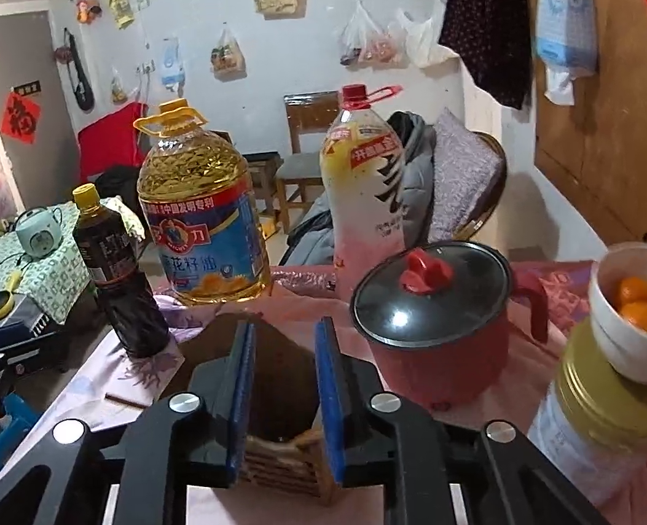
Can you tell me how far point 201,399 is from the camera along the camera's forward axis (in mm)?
80

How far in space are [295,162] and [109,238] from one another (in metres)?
2.004

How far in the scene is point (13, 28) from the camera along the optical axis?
5.376ft

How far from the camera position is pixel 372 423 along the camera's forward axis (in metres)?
0.081

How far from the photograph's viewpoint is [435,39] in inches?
72.85

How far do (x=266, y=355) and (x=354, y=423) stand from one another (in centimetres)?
21.7

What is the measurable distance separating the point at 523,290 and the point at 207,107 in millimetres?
2547

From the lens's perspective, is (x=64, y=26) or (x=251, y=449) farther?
(x=64, y=26)

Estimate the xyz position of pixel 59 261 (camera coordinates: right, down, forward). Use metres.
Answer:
(-1.152, 0.014, 1.372)

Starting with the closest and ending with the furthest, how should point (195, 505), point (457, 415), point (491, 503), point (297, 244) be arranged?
point (491, 503)
point (195, 505)
point (457, 415)
point (297, 244)

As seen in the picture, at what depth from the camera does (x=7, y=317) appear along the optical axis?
42.83 inches

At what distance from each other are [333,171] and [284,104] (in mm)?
2118

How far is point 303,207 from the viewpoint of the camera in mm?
2364

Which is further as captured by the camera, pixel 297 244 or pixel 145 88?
pixel 145 88

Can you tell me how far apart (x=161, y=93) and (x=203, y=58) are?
0.432m

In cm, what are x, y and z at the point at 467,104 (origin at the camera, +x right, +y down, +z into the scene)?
(89.8, -93.8, 204.5)

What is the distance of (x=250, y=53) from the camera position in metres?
2.154

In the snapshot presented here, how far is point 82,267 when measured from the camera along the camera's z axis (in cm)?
151.0

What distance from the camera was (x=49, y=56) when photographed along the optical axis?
207.1 centimetres

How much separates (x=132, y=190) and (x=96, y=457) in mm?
2453

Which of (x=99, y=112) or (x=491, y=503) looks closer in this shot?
(x=491, y=503)

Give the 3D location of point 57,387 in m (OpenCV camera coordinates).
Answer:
(-1.219, 0.619, 1.378)

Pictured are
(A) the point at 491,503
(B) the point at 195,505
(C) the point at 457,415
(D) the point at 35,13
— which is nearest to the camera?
(A) the point at 491,503
